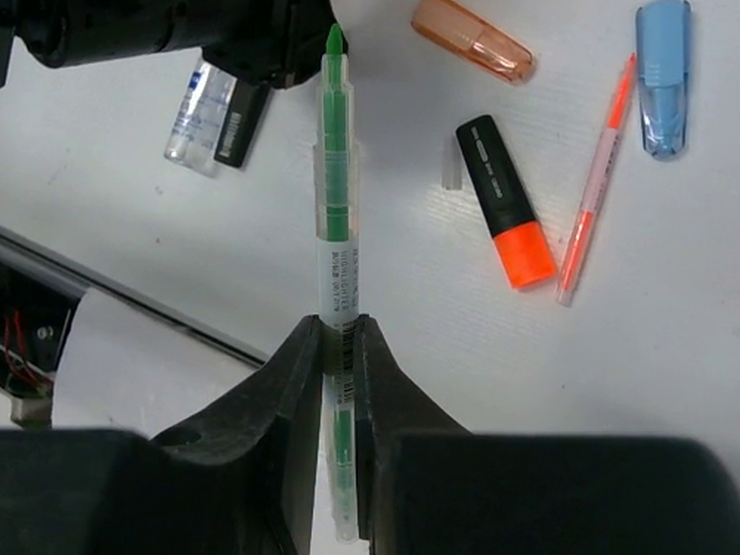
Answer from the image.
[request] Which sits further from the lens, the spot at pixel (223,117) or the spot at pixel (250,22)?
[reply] the spot at pixel (223,117)
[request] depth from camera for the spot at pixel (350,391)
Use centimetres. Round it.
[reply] 9 cm
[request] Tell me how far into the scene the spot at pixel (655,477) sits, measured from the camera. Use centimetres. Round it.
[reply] 3 cm
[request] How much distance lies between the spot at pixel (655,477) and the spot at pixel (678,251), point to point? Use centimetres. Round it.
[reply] 32 cm
